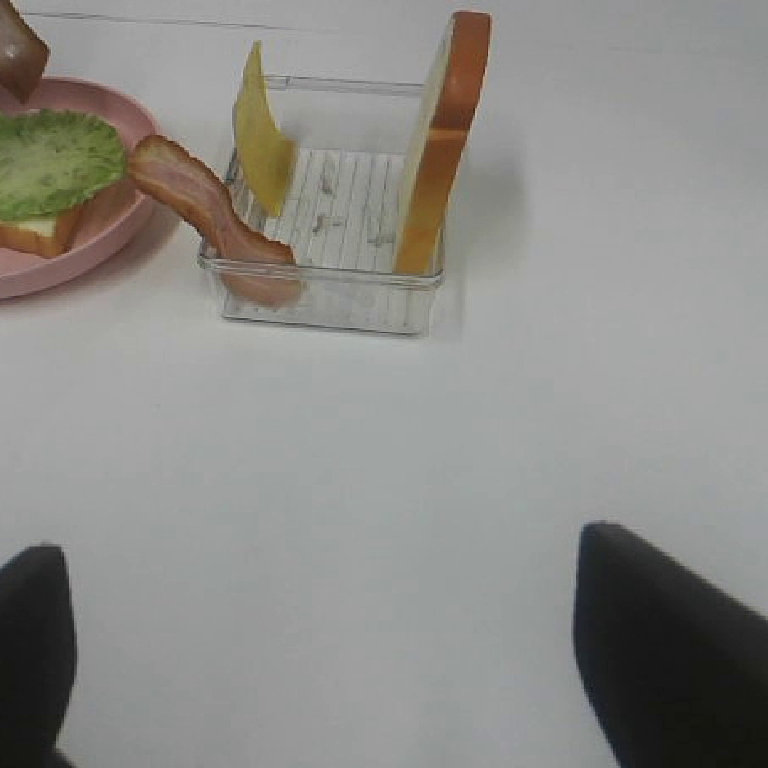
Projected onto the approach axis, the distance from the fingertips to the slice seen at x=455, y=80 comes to 35 cm.
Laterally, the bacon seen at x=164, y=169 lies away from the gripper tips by 7 cm left.
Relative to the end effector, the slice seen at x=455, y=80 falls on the right.
